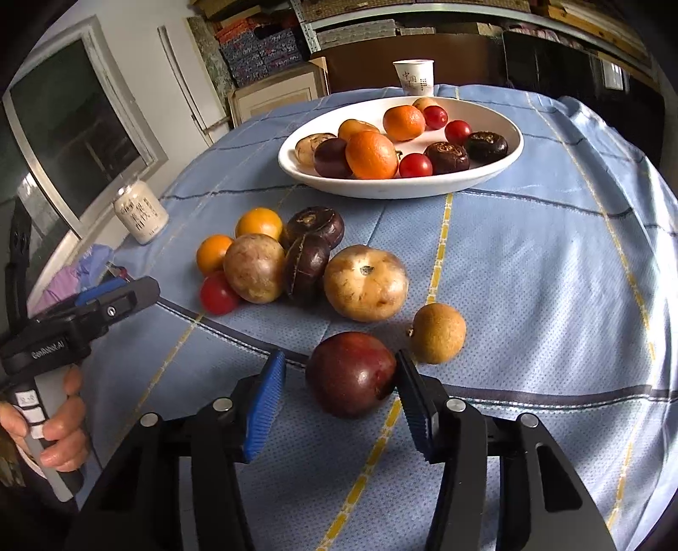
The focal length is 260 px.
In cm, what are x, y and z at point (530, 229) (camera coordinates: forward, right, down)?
(14.9, 13.7, -4.3)

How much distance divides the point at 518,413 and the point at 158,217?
0.433 m

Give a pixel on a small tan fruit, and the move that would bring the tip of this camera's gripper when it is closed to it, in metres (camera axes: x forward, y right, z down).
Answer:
(437, 334), offset (-0.023, 0.041, -0.017)

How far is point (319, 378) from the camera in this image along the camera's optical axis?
0.325ft

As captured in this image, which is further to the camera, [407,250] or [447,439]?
[407,250]

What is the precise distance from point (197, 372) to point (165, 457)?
108 mm

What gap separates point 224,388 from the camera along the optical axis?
0.451 ft

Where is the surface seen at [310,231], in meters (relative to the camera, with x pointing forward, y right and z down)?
(0.168, -0.020, -0.038)

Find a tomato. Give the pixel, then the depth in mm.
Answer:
[218,293], 160 mm

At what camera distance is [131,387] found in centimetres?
15.4

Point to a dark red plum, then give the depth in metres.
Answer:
[352, 373], 0.095 metres

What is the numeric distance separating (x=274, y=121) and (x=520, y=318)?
0.587 metres

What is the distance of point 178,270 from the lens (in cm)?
23.1

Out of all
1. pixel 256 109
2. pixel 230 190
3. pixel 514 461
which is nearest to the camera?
pixel 514 461

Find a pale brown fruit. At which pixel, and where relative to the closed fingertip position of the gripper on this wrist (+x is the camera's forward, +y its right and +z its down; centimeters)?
(365, 283), offset (-0.4, 1.1, -3.9)

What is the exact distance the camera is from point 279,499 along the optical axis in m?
0.091

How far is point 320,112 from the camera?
0.437 metres

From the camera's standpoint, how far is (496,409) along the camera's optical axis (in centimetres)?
9.5

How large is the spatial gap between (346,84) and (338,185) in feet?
4.106

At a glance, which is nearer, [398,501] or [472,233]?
[398,501]

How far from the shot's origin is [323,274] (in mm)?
139

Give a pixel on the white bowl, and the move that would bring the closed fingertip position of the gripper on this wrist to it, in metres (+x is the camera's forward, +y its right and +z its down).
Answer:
(487, 172), offset (0.016, 0.099, -0.116)
